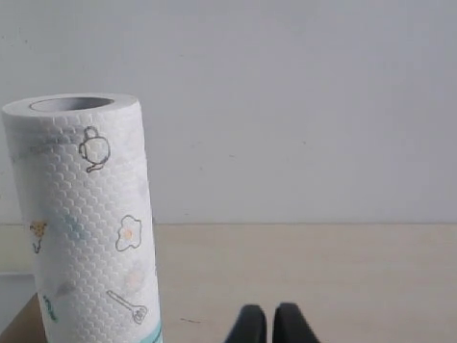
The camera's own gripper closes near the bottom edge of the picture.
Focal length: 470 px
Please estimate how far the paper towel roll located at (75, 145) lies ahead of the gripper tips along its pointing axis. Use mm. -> 175 mm.
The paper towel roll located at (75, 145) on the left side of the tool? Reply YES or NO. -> YES.
